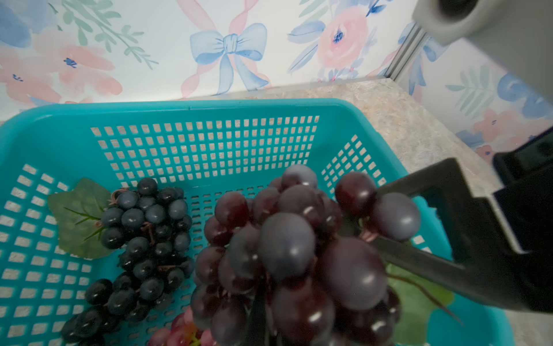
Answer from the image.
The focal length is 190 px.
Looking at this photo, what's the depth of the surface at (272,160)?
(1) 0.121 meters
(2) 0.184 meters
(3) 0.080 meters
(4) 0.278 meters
4
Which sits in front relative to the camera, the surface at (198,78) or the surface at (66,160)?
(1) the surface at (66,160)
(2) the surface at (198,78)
1
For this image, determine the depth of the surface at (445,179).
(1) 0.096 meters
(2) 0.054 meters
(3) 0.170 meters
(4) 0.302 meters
1
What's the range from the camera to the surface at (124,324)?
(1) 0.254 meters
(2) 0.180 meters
2
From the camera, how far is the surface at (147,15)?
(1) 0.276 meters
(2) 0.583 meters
1
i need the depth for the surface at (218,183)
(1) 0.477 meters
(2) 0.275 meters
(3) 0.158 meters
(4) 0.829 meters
2
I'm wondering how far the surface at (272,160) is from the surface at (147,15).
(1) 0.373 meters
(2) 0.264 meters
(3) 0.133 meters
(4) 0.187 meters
2
